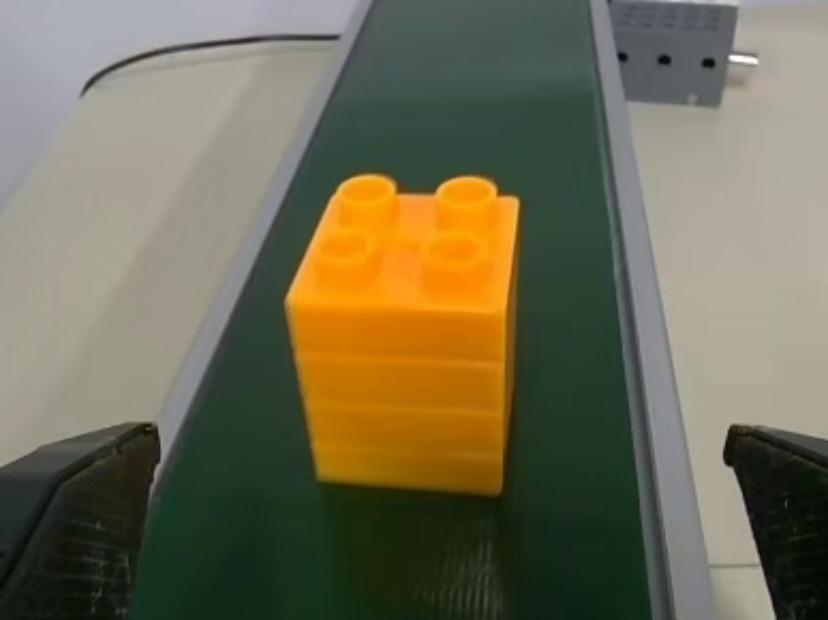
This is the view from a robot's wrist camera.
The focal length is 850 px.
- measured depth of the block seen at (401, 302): 11 cm.
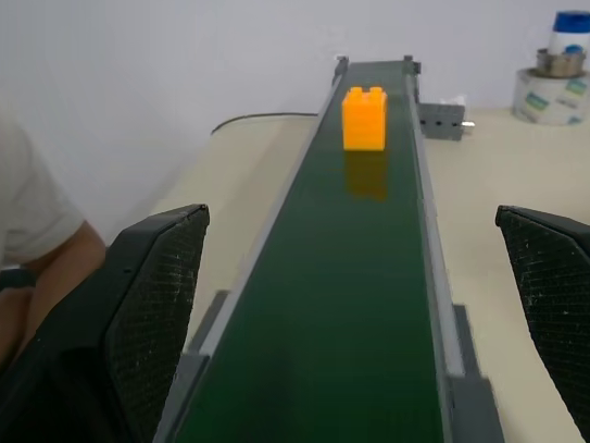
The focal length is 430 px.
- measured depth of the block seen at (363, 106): 29 cm.
